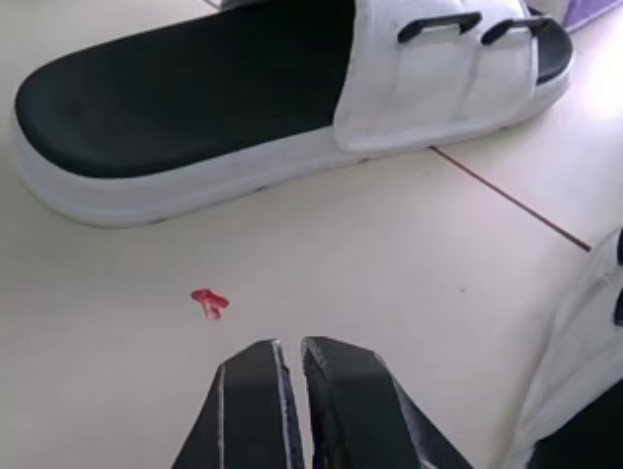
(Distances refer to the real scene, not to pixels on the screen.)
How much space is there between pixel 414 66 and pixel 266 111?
0.06 meters

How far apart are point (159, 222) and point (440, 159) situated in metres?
0.12

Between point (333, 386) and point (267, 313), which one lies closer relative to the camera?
point (333, 386)

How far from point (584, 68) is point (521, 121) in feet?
0.24

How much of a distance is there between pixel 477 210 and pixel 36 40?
20.4cm

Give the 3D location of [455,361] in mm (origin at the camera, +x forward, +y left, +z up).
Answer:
(248, -46, -40)

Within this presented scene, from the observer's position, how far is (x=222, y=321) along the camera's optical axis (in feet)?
0.81

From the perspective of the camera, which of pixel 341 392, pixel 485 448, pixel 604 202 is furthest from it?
pixel 604 202

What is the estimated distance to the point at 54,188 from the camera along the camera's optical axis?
25.3cm

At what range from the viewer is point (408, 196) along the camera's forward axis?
11.98 inches

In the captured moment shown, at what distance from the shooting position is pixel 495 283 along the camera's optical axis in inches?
10.93

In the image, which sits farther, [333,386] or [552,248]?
[552,248]

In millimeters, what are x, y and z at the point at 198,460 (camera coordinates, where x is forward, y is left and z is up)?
(71, 11, -21)

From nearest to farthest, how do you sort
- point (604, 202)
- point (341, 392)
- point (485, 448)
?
point (341, 392) < point (485, 448) < point (604, 202)

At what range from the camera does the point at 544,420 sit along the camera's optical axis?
0.20 metres

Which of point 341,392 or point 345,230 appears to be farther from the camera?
point 345,230

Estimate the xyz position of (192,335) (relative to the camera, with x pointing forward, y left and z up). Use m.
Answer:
(0.240, 0.037, -0.032)

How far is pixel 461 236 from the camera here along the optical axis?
0.962 ft

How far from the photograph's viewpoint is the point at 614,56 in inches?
16.10

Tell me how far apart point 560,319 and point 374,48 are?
109mm

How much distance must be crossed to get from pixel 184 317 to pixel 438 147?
136mm

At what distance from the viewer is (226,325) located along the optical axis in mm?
244

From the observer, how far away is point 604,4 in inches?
16.00
